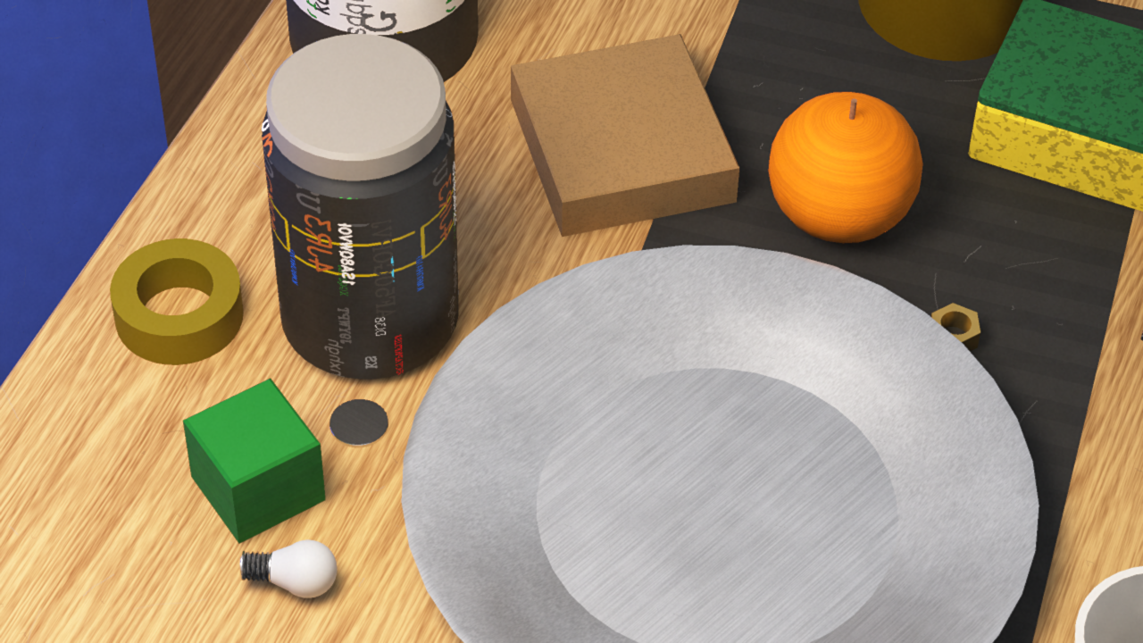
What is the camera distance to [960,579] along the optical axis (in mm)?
1066

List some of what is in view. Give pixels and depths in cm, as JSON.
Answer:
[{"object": "plate", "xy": [717, 463], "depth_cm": 111.3}]

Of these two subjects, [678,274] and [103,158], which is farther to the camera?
[103,158]

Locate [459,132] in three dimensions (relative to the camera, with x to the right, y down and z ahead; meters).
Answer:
(-0.051, -0.085, 1.238)

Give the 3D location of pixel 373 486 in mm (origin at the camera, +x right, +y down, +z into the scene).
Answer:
(-80, 67, 1109)

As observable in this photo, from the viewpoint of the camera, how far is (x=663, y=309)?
1154mm

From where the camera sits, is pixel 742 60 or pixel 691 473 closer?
pixel 691 473

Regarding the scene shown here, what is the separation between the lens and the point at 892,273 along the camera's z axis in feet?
3.891

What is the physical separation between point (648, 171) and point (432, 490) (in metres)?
0.192

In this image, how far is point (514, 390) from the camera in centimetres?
112.5

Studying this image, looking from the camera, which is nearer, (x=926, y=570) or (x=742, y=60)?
(x=926, y=570)

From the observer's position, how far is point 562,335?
1.142 meters

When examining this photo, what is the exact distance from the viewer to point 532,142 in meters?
1.218

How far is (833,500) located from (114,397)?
0.299 meters

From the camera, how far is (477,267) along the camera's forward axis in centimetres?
118.6

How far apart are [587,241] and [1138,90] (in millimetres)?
250

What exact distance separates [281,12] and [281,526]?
297 mm

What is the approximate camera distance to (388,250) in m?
1.079
